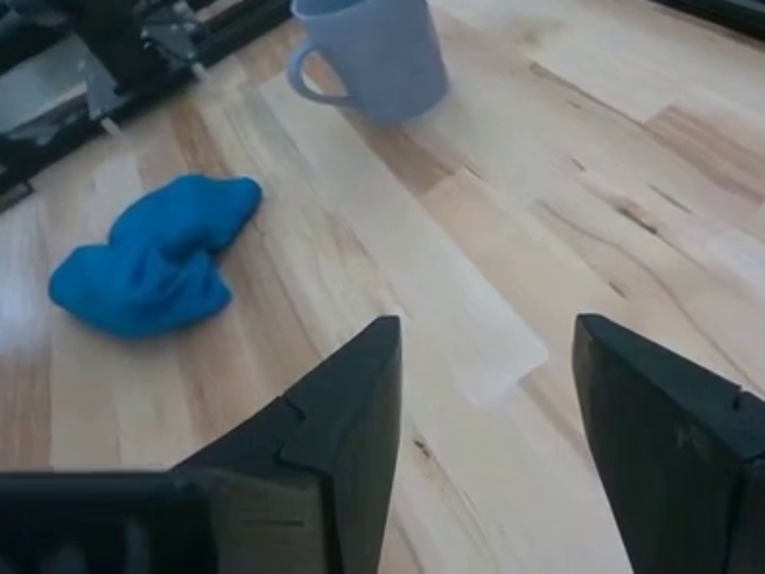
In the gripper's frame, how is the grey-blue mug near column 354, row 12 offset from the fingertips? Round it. Move 6 cm left, 4 cm up and 32 cm forward.
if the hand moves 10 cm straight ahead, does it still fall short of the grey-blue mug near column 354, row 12 yes
